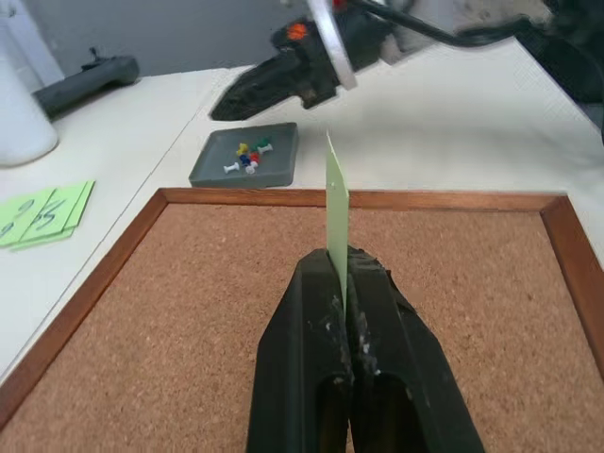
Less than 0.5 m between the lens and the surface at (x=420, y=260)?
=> yes
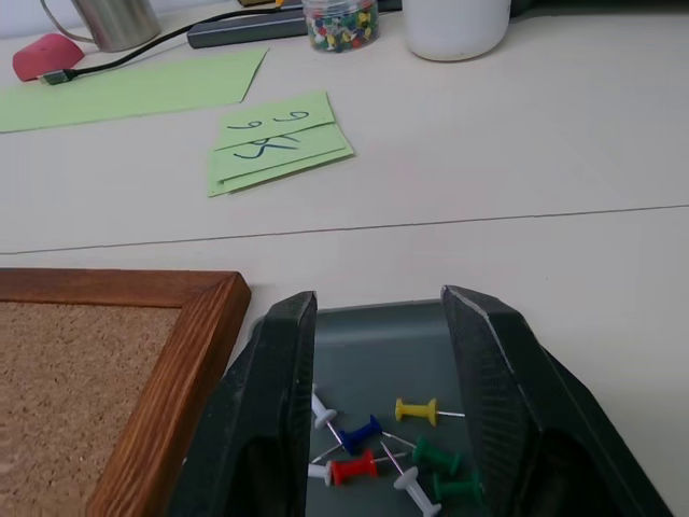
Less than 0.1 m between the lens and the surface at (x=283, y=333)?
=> yes
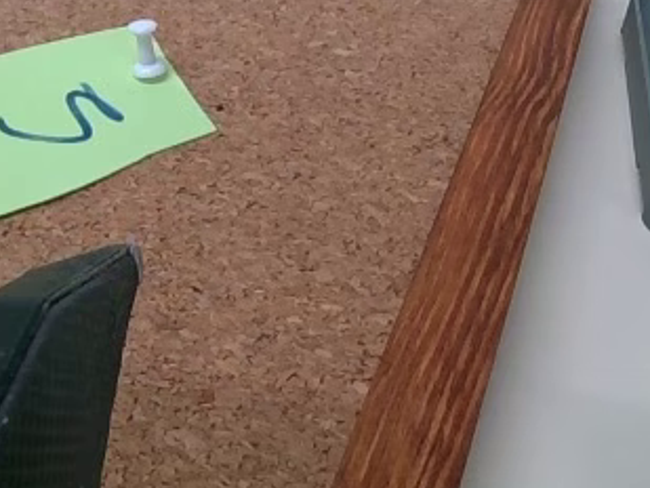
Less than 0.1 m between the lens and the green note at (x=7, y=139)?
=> no
